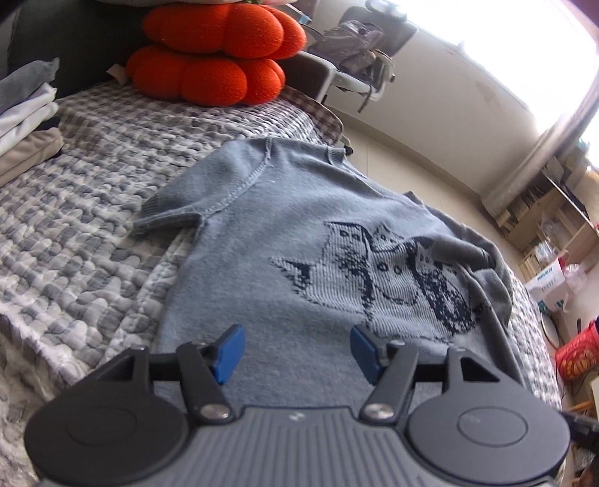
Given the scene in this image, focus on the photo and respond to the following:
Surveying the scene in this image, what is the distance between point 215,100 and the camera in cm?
43.5

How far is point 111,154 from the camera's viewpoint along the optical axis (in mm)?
278

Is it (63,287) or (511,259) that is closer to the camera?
(63,287)

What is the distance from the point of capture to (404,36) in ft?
3.70

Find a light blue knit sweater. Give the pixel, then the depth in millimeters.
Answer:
(285, 232), 256 millimeters

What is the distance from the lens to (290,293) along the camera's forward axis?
0.21m

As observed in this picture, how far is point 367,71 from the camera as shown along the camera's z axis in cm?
124.2

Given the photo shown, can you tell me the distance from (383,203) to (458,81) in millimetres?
2112

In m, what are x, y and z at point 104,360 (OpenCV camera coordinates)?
(-0.117, 0.058, 0.134)

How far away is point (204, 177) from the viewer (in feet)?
0.88

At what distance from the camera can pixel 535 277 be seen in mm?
1416

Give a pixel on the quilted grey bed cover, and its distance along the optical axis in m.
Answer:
(75, 210), 0.213 m

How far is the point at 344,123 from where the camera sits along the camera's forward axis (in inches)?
78.81

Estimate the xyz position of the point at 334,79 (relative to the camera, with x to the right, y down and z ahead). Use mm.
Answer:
(184, -895, 1134)

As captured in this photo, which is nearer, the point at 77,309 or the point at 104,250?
the point at 77,309

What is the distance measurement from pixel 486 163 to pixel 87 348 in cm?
266.2

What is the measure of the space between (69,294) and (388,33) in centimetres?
184.4

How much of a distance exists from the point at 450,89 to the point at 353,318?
7.486 feet

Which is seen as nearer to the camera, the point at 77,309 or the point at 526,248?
the point at 77,309

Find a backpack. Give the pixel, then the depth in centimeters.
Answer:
[356, 49], 113.9 centimeters
